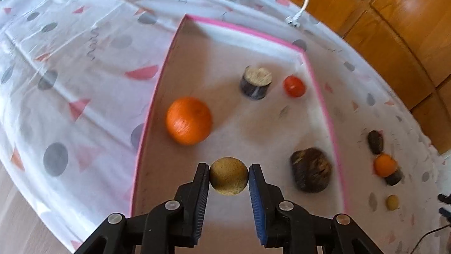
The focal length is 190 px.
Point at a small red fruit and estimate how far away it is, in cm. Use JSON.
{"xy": [295, 86], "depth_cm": 22.9}
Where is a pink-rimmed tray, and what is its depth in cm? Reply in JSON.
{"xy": [155, 100], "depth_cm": 15.2}
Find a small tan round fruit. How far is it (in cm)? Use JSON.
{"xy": [228, 175], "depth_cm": 10.7}
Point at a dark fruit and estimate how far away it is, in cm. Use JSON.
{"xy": [375, 141], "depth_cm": 26.1}
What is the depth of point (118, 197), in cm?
12.3
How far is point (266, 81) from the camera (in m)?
0.203
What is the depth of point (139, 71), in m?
0.192
